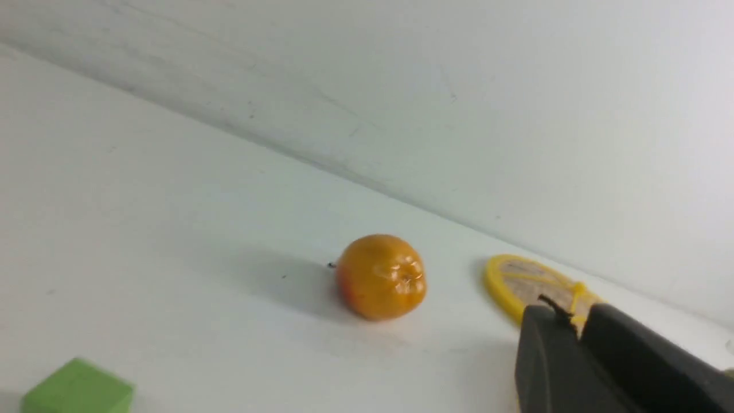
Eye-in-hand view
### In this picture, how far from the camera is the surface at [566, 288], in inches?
26 inches

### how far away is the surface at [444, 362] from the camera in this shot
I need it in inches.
18 inches

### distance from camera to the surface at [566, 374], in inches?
4 inches

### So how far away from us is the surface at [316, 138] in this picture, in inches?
29 inches

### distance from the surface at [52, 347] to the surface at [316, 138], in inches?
19 inches

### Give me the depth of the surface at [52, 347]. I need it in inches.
12 inches

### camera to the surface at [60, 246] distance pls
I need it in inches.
15 inches

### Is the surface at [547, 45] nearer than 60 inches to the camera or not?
yes

